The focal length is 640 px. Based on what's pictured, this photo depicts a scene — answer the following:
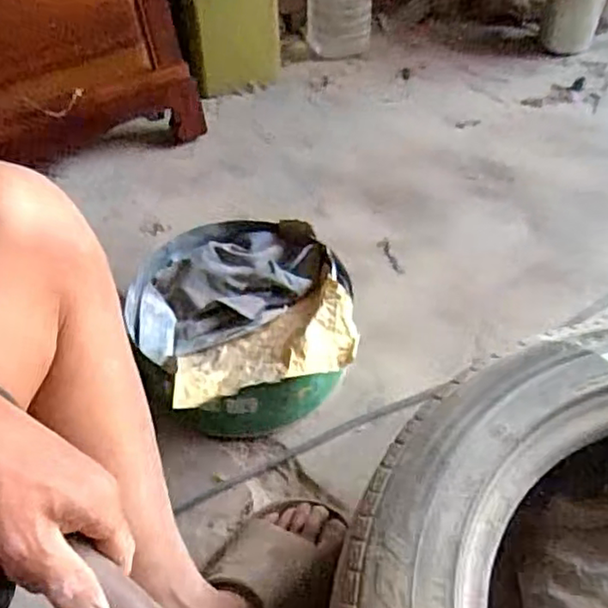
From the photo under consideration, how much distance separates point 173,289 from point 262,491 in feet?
0.896

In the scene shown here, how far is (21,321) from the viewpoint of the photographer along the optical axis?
36.9 cm

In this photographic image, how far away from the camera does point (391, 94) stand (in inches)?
48.05

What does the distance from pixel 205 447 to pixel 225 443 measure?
24mm

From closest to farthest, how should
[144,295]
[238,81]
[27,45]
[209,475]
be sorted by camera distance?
[209,475] → [144,295] → [27,45] → [238,81]

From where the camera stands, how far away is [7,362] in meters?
0.367

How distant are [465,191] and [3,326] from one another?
0.800 m

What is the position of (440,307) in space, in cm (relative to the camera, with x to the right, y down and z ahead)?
(17.7, 0.6, 87.7)

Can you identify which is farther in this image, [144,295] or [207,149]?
[207,149]

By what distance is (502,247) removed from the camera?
943 mm

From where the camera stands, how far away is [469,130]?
3.745 ft

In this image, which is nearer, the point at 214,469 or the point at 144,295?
the point at 214,469

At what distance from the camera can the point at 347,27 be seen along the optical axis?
50.57 inches

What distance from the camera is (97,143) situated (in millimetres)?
1085

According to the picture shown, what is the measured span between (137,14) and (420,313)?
2.089 feet

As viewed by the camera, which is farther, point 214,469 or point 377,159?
point 377,159

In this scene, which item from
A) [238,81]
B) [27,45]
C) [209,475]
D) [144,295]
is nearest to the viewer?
[209,475]

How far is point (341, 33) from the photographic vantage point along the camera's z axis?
129.5 cm

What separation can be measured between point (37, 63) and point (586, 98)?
0.921 meters

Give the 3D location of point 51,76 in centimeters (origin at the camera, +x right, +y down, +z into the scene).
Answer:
(-39.9, -35.9, 99.3)

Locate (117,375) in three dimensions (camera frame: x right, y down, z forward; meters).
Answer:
(-0.129, 0.049, 0.430)

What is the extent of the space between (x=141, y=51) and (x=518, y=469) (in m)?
0.844

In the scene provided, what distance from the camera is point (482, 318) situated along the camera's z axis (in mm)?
869
